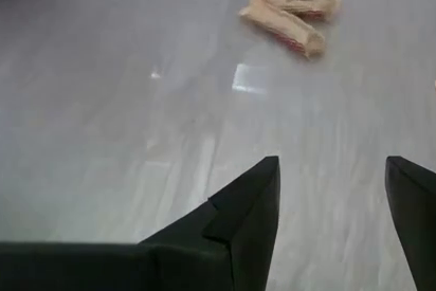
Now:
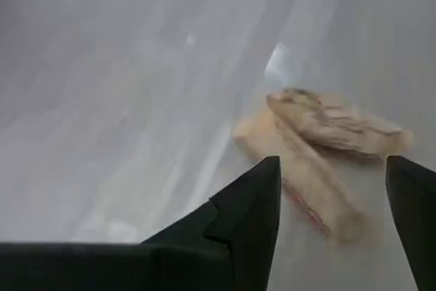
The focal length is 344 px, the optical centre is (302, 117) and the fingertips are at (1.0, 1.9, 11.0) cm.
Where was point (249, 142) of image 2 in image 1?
[249, 17]
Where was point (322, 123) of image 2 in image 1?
[288, 0]
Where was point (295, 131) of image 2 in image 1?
[274, 6]
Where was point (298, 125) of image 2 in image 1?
[276, 3]
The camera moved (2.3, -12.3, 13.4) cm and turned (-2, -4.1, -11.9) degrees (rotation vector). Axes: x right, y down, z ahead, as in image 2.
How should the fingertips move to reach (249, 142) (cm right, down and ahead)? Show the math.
In image 1: (249, 17)
Lens distortion: small
Without the rotation = (249, 17) rotated by (2, 4.1, 11.9) degrees = (296, -2)
Disparity in y = -2 - 142 = -144 px
Pixels from centre = -2 - 117 = -119 px
Depth = (focal length × move down - pixels from centre × move ahead) / disparity = (344 × (-12.3) - (-119) × 13.4) / (-144) = (-4231.2 - (-1594.6)) / (-144) = -2636.6 / (-144) = 18.3 cm
Right of the camera = (x - centre x) × depth / focal length = (249 - 302) × 18.3 / 344 = -2.8 cm
Down from the camera = (y - centre y) × depth / focal length = (142 - 117) × 18.3 / 344 = 1.3 cm
Offset = (right, down, depth) - fingertips = (-2.8, 1.3, 18.3) - (1.0, 1.9, 11.0) = (-3.8, -0.6, 7.3) cm
Would closing now pinch that exact spot? no
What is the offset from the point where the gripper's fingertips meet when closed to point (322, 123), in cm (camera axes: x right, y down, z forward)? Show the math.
In image 1: (288, 0)
Lens distortion: small
Without the rotation = (288, 0) rotated by (2, 4.1, 11.9) degrees = (338, -12)
Disparity in y = -12 - 123 = -135 px
Pixels from centre = -12 - 117 = -129 px
Depth = (focal length × move down - pixels from centre × move ahead) / disparity = (344 × (-12.3) - (-129) × 13.4) / (-135) = (-4231.2 - (-1728.6)) / (-135) = -2502.6 / (-135) = 18.5 cm
Right of the camera = (x - centre x) × depth / focal length = (322 - 302) × 18.5 / 344 = 1.1 cm
Down from the camera = (y - centre y) × depth / focal length = (123 - 117) × 18.5 / 344 = 0.3 cm
Offset = (right, down, depth) - fingertips = (1.1, 0.3, 18.5) - (1.0, 1.9, 11.0) = (0.1, -1.6, 7.5) cm
Would closing now pinch that exact spot? no
